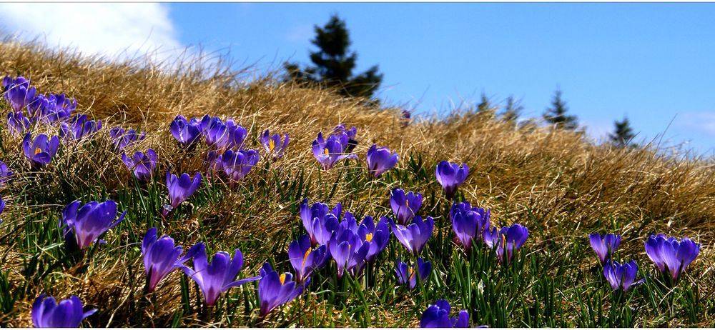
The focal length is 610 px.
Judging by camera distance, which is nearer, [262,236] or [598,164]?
[262,236]

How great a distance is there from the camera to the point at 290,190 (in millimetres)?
2889

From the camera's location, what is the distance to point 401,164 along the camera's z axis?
386 cm

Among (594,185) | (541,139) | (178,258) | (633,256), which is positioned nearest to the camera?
(178,258)

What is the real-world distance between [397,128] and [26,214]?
3.51 meters

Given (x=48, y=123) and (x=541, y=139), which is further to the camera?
(x=541, y=139)

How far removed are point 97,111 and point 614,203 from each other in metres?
3.65

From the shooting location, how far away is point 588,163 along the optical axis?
4.39m

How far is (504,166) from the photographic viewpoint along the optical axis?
420 centimetres

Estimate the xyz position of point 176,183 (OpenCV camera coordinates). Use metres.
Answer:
(-0.70, 0.07, 2.34)

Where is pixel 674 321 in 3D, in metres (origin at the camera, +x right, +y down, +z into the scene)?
(1.24, 0.61, 2.36)

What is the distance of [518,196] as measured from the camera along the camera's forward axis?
3.76 metres

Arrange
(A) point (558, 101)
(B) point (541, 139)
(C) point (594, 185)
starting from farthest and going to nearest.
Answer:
(A) point (558, 101)
(B) point (541, 139)
(C) point (594, 185)

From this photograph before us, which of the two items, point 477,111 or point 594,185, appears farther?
point 477,111

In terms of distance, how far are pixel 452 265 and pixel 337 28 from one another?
26.7 m

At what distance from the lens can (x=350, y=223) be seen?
80.2 inches

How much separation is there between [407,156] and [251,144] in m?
1.06

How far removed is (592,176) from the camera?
13.6 feet

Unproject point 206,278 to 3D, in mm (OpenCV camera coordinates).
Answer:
(-393, 294, 1573)

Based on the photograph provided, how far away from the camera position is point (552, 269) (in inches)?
111

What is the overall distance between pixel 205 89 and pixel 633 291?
172 inches

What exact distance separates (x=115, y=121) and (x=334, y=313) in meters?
2.90

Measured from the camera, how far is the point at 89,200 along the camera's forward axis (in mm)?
2615
